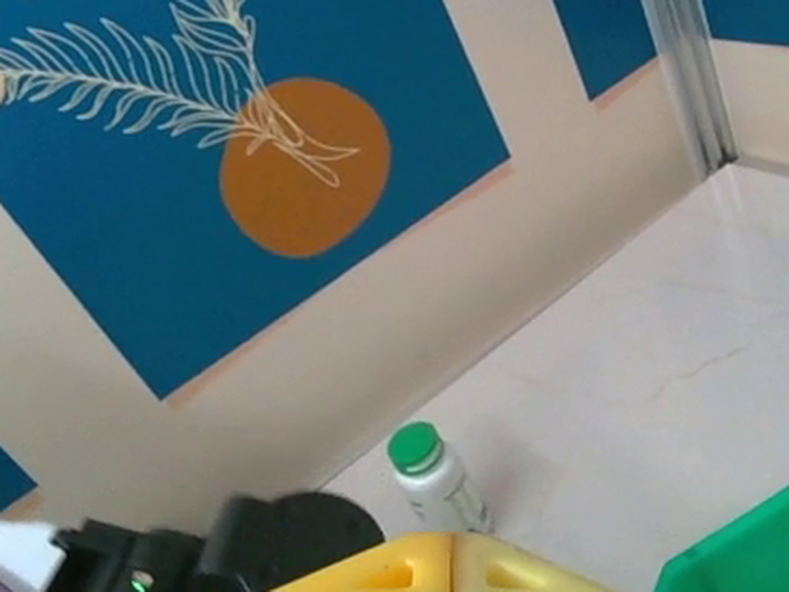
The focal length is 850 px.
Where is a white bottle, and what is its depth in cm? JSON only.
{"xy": [431, 472], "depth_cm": 60.4}
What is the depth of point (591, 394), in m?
0.736
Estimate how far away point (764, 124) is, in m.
0.902
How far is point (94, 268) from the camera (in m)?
0.703
